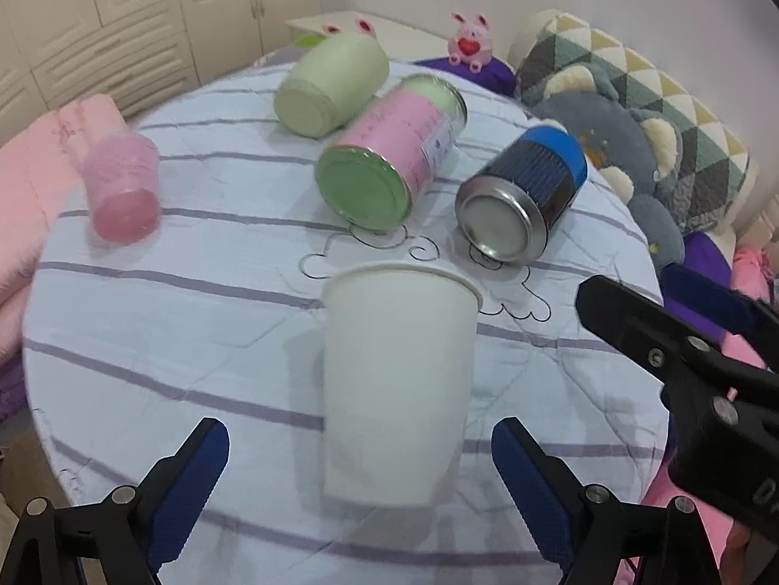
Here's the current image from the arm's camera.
gripper opening for the white paper cup at 401,323 (metres): 0.059
camera range to the pink cup at 121,169 (metres): 0.188
the pale green cup at 335,79 → the black-and-blue can at 512,205 length (metres): 0.182
distance from the pink cup at 121,169 to the white paper cup at 401,323 (metres): 0.221
